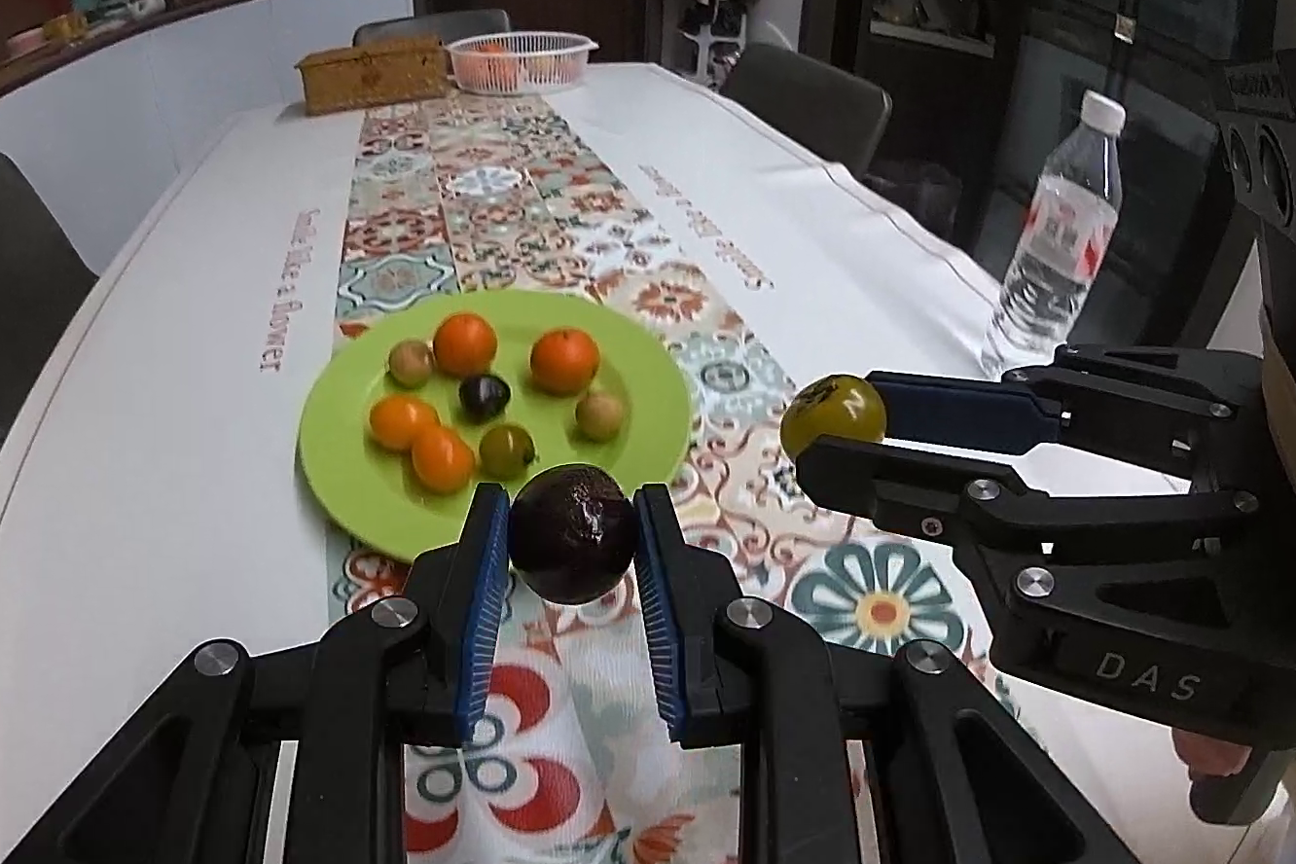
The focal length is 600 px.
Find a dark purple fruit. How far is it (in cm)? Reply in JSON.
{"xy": [573, 536], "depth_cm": 10.8}
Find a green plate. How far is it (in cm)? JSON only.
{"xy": [344, 467], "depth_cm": 29.5}
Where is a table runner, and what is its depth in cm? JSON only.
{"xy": [774, 552], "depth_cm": 27.0}
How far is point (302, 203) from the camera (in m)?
0.606
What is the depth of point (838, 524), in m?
0.280
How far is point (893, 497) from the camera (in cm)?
10.8
